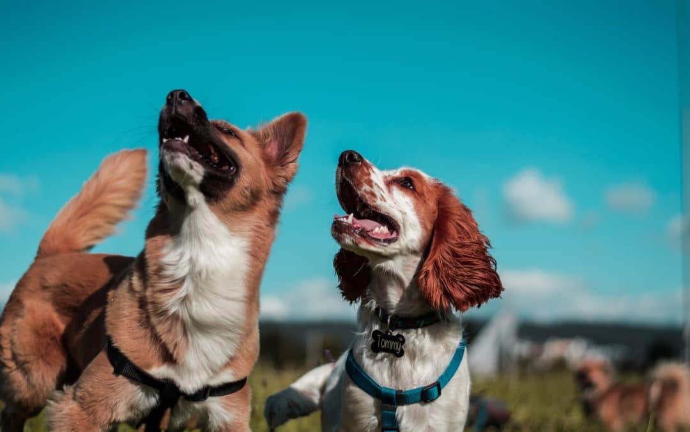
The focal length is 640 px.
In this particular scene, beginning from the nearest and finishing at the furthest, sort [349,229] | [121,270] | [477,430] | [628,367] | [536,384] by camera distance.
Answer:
1. [349,229]
2. [121,270]
3. [477,430]
4. [536,384]
5. [628,367]

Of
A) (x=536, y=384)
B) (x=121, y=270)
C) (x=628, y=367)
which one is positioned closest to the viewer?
(x=121, y=270)

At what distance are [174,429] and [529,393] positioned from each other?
26.0 feet

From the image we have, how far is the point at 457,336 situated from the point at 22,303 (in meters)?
3.37

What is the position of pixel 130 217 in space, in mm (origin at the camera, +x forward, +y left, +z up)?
(5930, 1982, -12)

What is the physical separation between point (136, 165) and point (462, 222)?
2949mm

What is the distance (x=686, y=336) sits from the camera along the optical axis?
339 cm

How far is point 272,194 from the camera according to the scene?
15.4 feet

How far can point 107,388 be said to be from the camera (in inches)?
155

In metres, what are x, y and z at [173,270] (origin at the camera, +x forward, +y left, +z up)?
(4.18, 1.12, -0.35)

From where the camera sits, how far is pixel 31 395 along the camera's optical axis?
4945 millimetres

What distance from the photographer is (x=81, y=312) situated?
193 inches

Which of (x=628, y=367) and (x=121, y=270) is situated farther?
(x=628, y=367)

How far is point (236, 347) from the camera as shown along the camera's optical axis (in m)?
4.29

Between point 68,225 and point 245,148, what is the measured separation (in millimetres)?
2142

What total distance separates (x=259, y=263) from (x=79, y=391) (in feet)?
4.49

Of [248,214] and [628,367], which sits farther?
[628,367]

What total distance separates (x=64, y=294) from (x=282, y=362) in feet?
23.5

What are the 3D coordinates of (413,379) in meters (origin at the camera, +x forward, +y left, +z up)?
(4.29, -0.45, -1.09)

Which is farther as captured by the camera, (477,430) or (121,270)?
(477,430)

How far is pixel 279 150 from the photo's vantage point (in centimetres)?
496

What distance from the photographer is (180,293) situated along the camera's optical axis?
4184 mm

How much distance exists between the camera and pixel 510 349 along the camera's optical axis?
20.0m
